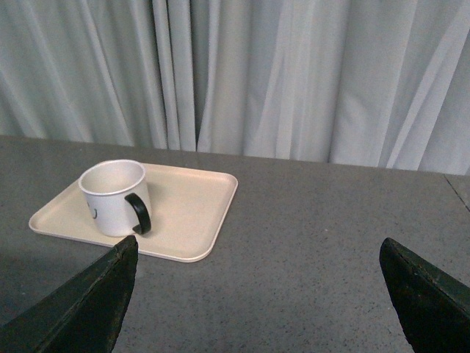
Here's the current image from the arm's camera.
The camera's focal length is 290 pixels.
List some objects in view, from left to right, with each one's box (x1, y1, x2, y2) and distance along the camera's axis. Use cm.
- white curtain: [0, 0, 470, 174]; 51.8 cm
- beige tray: [29, 164, 238, 263]; 50.9 cm
- white mug: [79, 160, 151, 237]; 39.4 cm

